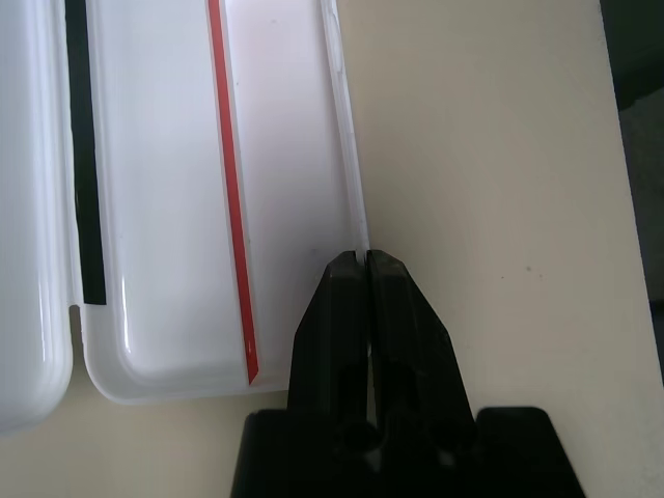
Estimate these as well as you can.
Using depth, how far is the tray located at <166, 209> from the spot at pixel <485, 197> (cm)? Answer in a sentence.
Measured in 3D, the distance from the tray located at <166, 209> to the spot at pixel <485, 197> is 9.4 cm.
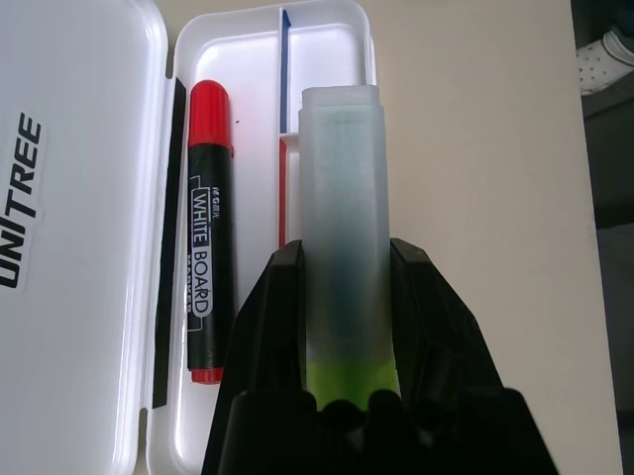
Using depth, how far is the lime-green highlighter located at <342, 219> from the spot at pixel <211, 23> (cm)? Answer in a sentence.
Measured in 3D, the distance from the lime-green highlighter located at <342, 219> to the spot at pixel <211, 23> is 12.4 cm.
